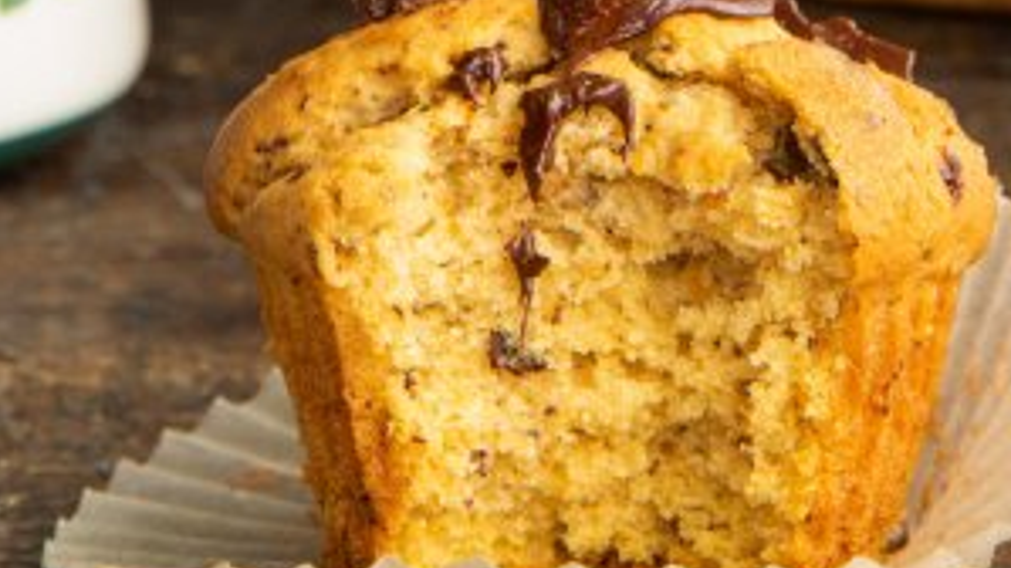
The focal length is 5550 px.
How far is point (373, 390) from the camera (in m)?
0.497
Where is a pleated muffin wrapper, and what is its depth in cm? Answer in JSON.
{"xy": [268, 515], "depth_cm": 52.7}
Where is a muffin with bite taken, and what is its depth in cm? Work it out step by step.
Location: (606, 258)
Edge pixels: (214, 197), (951, 312)
Span in the image = sqrt((951 - 214)**2 + (312 - 197)**2) = 746 px
Actual span ~ 6.7 cm
Depth = focal length * actual span / span in the image = 5550 * 6.7 / 746 = 49.8 cm
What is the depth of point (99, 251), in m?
0.610
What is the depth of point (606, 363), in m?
0.503
